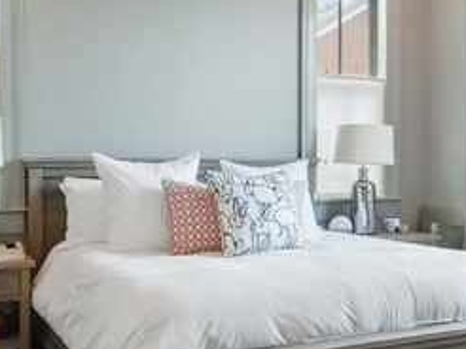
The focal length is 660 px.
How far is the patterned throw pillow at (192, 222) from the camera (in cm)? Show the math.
Endpoints: (192, 182), (192, 254)
Real size ~ 35.3 cm
Size in pixels = 254 - 182 = 72 px
Depth = focal length * real size / size in pixels = 660 * 35.3 / 72 = 323.6 cm
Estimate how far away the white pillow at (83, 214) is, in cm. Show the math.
Endpoints: (79, 177), (86, 243)
Real size ~ 35.9 cm
Size in pixels = sqrt((86 - 79)**2 + (243 - 177)**2) = 66 px
Depth = focal length * real size / size in pixels = 660 * 35.9 / 66 = 359.0 cm
